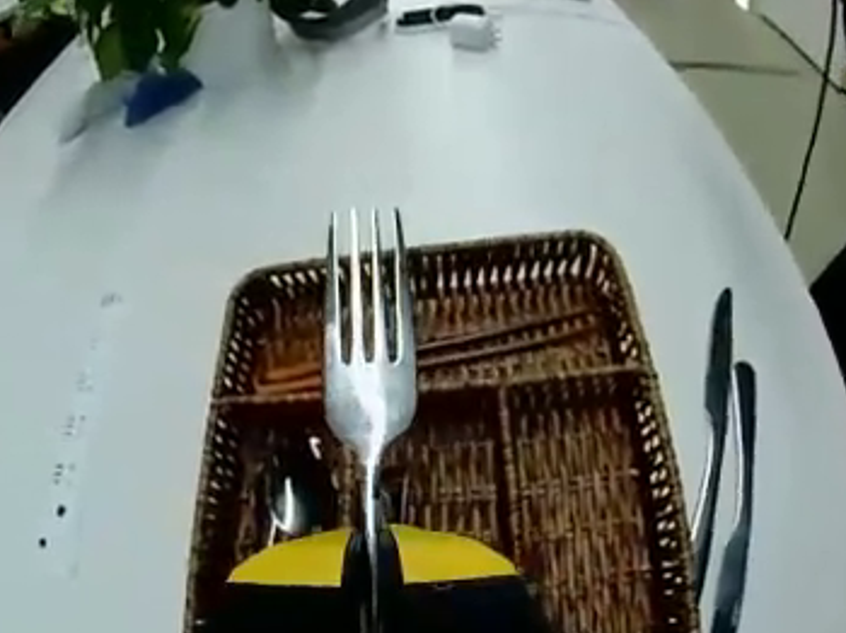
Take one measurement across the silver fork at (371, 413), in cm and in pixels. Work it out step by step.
True size ≈ 2.3 cm
Endpoints: (327, 413), (414, 413)
Size in the image = 414 - 327 = 87 px
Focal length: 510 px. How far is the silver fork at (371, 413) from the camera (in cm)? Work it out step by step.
Depth = focal length × true size / size in the image = 510 × 2.3 / 87 = 13.5 cm
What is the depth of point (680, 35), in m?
1.658
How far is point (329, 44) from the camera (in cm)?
62.8
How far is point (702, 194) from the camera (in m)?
0.351
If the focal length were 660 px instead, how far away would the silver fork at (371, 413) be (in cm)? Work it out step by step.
Depth = focal length × true size / size in the image = 660 × 2.3 / 87 = 17.4 cm
